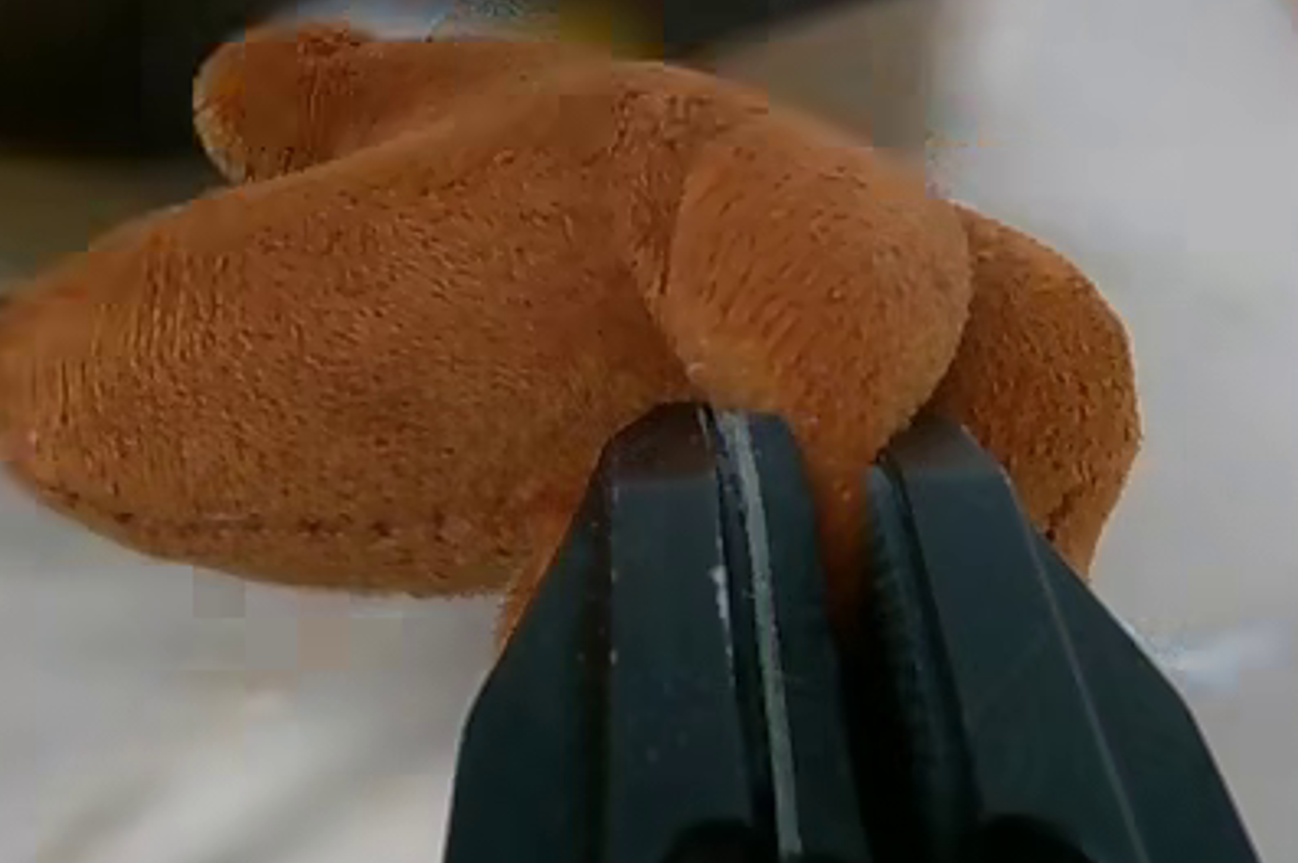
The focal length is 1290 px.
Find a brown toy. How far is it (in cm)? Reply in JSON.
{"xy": [501, 357], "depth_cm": 10.9}
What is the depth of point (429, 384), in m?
0.111
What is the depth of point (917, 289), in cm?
9.1
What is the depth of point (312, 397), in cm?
11.2
